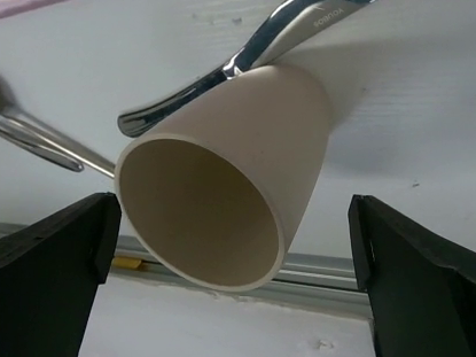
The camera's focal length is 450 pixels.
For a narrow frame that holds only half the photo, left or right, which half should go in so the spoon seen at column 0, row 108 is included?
left
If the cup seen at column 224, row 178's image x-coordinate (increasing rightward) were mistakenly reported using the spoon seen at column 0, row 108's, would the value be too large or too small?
too small
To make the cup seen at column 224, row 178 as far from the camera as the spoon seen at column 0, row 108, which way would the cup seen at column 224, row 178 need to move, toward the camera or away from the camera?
away from the camera
